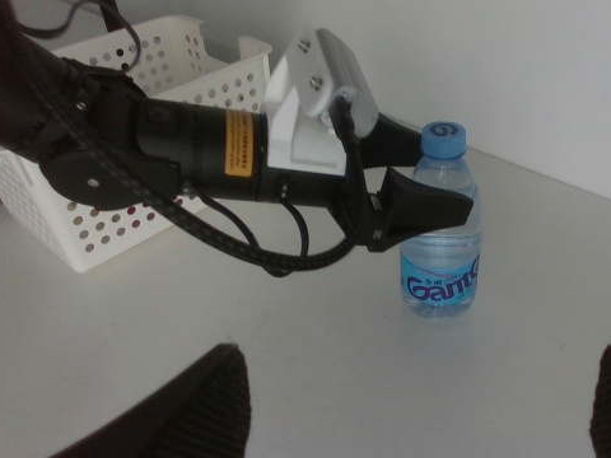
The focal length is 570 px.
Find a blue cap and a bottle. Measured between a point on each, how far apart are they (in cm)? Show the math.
Blue cap: at (442, 134), depth ≈ 40.5 cm
Bottle: at (439, 255), depth ≈ 44.5 cm
Offset across the image ≈ 8.7 cm
Depth offset = 44.5 - 40.5 = 4.0 cm
Distance = sqrt(offset across the image^2 + depth offset^2) = sqrt(8.7^2 + 4.0^2) = 9.6 cm
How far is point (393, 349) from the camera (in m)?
0.461
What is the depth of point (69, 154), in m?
0.293
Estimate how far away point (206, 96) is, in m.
0.554
